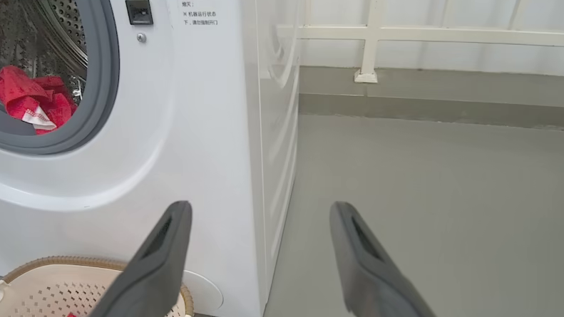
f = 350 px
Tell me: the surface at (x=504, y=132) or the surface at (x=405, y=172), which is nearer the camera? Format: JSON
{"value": "surface at (x=405, y=172)"}

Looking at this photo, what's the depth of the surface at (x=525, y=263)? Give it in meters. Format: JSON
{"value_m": 0.688}

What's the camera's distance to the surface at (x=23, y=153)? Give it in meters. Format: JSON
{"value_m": 0.442}

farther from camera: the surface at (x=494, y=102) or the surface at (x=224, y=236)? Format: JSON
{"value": "surface at (x=494, y=102)"}

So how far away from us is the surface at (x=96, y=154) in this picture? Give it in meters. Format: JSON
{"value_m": 0.418}

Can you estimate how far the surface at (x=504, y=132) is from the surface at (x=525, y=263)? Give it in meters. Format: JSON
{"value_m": 0.543}

